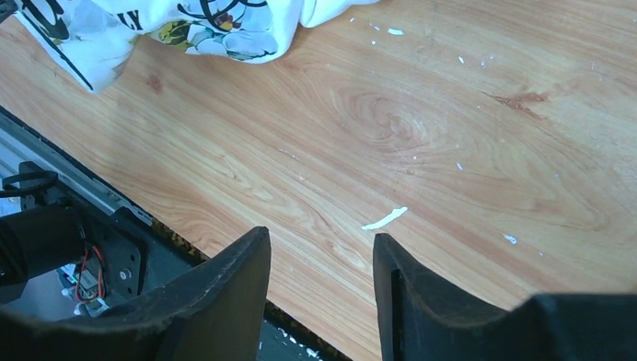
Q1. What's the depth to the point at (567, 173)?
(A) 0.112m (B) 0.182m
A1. B

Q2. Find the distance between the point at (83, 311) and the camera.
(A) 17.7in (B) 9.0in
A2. A

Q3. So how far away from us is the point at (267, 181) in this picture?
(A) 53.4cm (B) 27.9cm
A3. B

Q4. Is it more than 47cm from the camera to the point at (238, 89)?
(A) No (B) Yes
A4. A

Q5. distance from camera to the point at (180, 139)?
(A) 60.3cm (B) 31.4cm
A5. B

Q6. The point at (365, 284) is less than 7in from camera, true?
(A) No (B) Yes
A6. A

